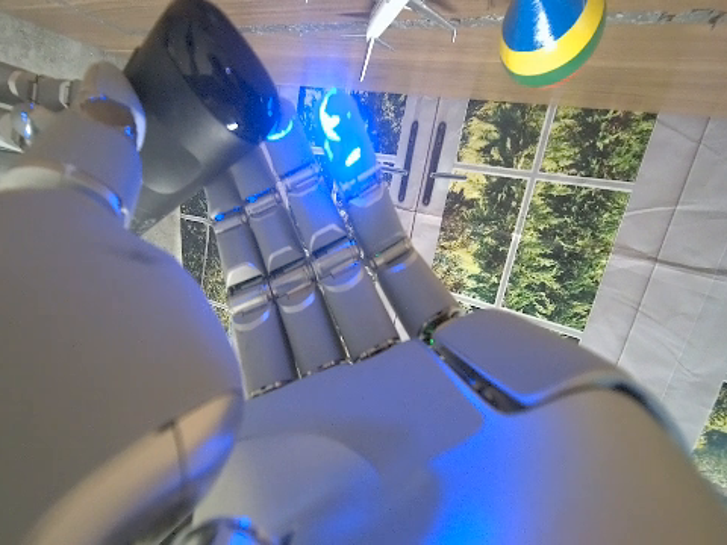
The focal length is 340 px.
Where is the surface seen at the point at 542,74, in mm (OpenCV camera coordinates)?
(112, -116, 238)

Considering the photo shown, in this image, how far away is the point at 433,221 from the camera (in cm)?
60.1

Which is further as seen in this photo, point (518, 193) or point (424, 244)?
point (424, 244)

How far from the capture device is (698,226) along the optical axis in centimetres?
48.2

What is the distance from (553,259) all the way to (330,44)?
16.28 inches

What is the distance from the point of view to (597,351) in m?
0.535

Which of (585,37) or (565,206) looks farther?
(565,206)

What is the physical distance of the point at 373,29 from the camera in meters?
0.294

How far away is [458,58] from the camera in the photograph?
0.394 m

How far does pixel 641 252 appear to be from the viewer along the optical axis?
0.505m

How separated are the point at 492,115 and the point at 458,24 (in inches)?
10.08

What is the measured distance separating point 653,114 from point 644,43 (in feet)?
0.731

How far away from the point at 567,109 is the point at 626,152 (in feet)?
0.291

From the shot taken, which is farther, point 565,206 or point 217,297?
point 217,297

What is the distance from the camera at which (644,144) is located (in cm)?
49.1

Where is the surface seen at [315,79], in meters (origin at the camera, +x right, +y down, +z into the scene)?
(-0.087, -0.308, 0.590)

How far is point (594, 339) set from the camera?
0.534 metres

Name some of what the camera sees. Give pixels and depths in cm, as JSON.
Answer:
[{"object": "maraca", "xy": [552, 35], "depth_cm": 21.6}]
